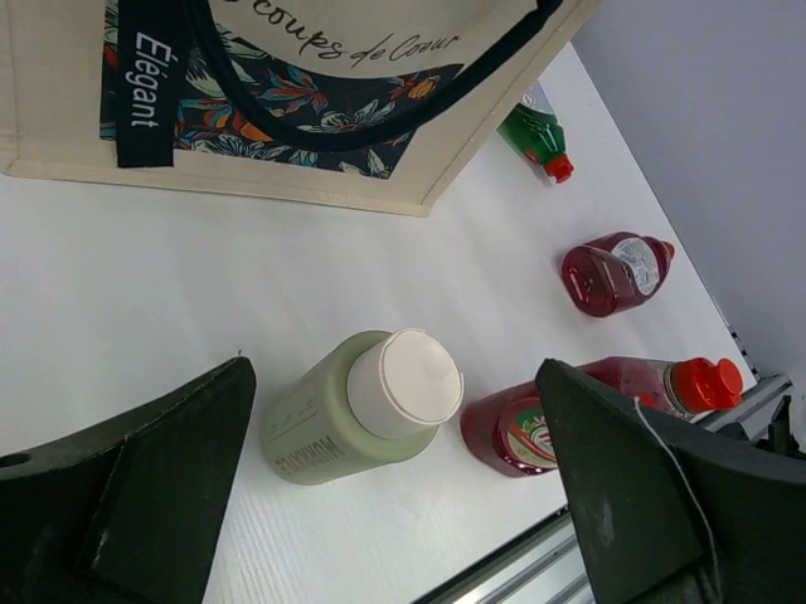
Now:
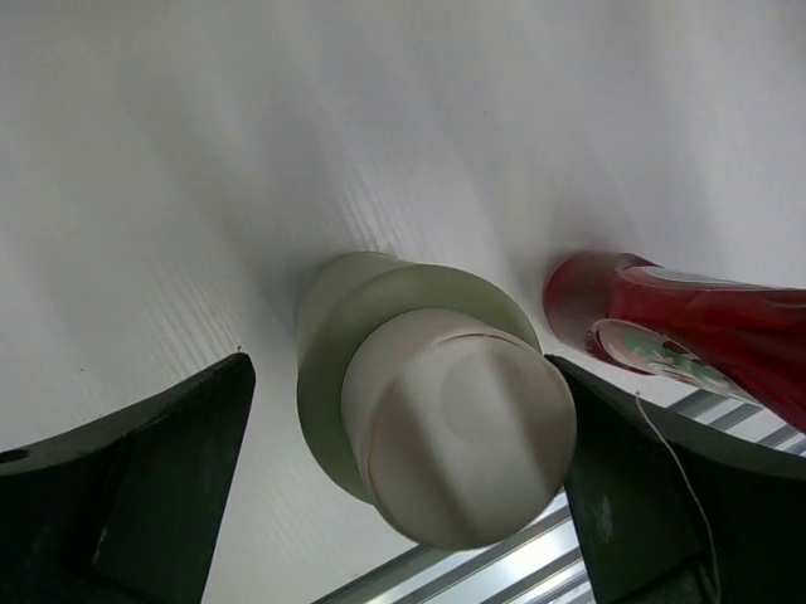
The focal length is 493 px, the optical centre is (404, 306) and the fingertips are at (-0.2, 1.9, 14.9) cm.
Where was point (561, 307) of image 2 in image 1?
[472, 424]
